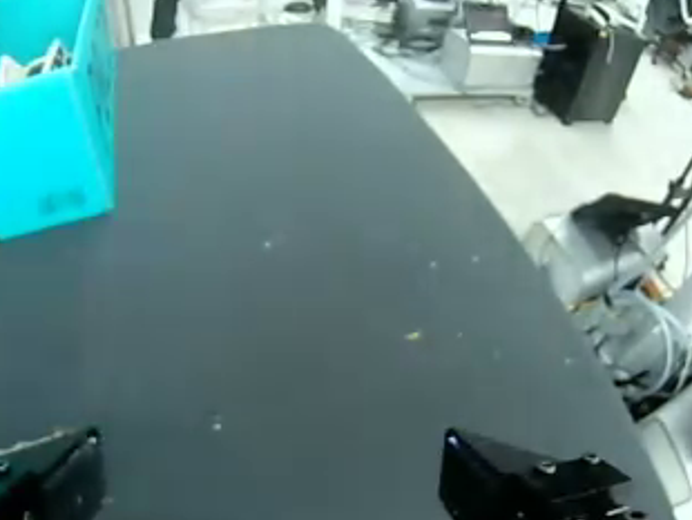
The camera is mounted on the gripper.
pixel (358, 496) depth estimate (millimetres) = 278
far object pixel (536, 139) vs pixel (420, 246) = pixel (536, 139)
pixel (425, 135) distance to camera (millimetres) = 549
pixel (181, 150) depth (millimetres) = 481
pixel (425, 135) to pixel (358, 496) straight line (millimetres) = 413
pixel (159, 90) camera range (millimetres) = 563
